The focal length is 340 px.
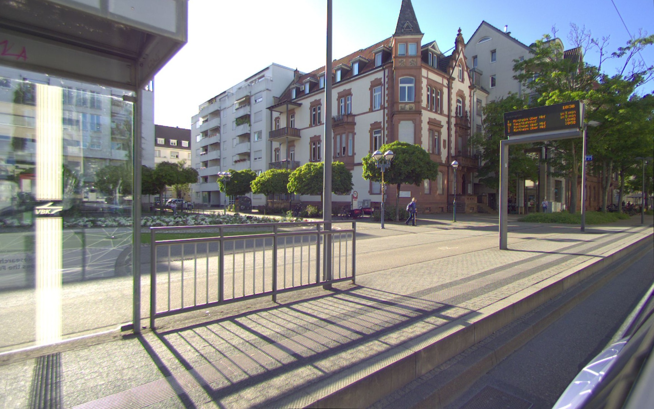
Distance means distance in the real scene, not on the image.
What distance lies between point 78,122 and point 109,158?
6.84 metres

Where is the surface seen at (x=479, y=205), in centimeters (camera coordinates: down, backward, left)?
(50, -3434, -1594)

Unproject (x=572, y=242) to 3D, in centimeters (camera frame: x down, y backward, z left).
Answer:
(115, -961, -709)

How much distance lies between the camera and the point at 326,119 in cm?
491

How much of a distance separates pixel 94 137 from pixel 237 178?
19784mm

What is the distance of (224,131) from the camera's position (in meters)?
58.2

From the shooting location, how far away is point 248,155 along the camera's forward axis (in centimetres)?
5520

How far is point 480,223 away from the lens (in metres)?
20.3

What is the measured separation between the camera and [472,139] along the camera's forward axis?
111ft

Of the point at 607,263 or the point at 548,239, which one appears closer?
the point at 607,263

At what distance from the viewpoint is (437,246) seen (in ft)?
31.3

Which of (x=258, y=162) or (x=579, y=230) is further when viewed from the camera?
(x=258, y=162)

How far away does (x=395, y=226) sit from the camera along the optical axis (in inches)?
689

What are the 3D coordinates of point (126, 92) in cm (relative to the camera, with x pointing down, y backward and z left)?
(-97, -314, 182)

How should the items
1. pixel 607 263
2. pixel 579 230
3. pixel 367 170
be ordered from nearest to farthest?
pixel 607 263
pixel 579 230
pixel 367 170

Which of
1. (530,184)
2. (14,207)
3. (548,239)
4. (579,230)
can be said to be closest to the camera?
(548,239)

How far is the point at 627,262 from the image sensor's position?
7681mm

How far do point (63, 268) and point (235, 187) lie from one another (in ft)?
108

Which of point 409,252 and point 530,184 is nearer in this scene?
point 409,252

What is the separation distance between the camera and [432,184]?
32373 mm

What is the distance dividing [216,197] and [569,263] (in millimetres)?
62337

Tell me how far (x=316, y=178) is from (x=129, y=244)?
17527mm

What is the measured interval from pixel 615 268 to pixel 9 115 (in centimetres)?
5311
